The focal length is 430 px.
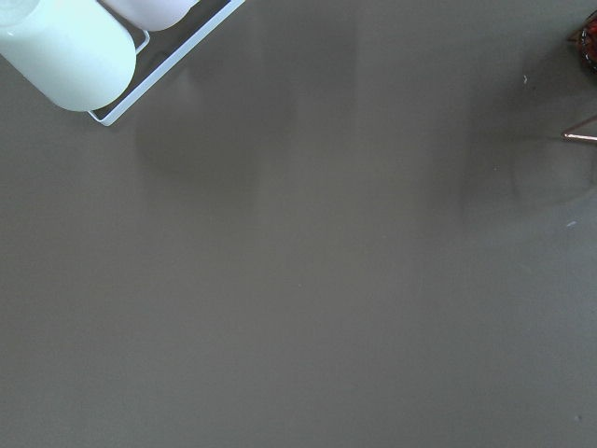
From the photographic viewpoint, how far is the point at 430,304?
383 millimetres

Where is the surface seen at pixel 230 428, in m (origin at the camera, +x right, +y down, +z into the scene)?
(-0.059, 0.177, 0.379)

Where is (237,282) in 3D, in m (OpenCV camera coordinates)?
(-0.055, 0.050, 0.387)

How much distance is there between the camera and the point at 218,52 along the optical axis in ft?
1.31

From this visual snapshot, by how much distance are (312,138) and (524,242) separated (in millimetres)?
211

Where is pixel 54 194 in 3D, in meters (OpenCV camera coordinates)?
(-0.223, -0.029, 0.395)

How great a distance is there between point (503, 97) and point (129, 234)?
0.36 m

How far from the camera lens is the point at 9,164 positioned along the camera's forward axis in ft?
1.30

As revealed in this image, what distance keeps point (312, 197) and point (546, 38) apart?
0.855 feet

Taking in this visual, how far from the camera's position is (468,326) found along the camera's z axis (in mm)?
382

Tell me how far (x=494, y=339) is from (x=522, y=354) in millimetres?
27

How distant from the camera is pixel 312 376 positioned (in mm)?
381

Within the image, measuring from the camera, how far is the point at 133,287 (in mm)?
388

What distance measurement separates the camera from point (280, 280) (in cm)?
38.7

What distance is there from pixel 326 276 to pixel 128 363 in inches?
7.53

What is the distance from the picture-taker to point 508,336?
1.248 feet

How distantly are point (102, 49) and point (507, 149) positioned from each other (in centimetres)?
33.8

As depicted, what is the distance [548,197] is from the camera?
388 millimetres
